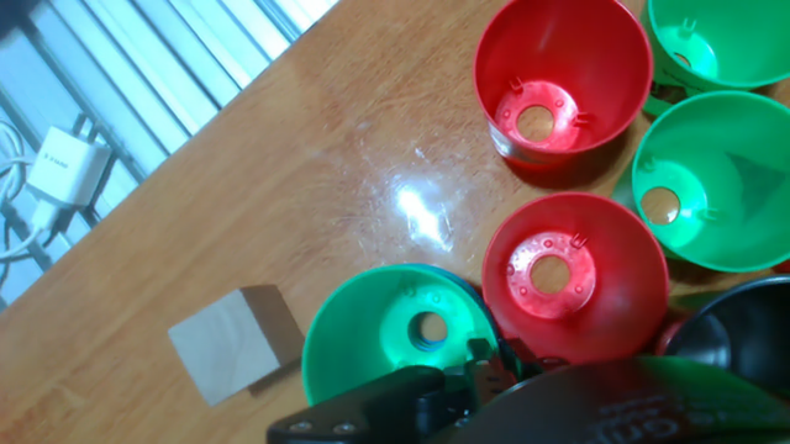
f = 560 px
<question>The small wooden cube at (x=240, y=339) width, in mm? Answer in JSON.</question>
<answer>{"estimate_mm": 64}</answer>
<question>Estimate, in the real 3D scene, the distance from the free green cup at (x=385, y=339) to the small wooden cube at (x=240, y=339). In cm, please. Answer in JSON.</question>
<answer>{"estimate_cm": 7.9}</answer>
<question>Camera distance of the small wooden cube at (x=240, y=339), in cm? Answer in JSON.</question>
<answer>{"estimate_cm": 30.0}</answer>
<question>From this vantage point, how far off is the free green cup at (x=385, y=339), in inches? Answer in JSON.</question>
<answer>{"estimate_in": 11.5}</answer>
